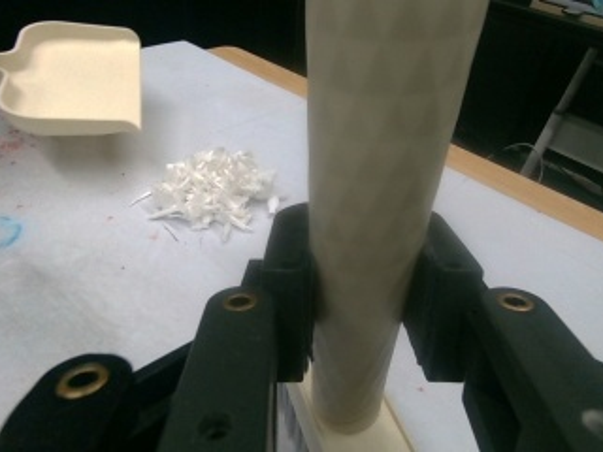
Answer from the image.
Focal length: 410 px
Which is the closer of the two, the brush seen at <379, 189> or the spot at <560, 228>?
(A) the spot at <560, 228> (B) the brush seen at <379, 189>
B

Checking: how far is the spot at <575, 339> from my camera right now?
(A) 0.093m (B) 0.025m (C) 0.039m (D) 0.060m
D

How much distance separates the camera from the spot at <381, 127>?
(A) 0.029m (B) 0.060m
B

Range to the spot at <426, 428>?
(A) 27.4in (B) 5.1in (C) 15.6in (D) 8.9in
D

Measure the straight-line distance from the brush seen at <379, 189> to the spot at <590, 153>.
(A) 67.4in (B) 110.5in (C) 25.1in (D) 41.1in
A

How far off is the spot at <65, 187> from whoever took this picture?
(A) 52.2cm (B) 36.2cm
B

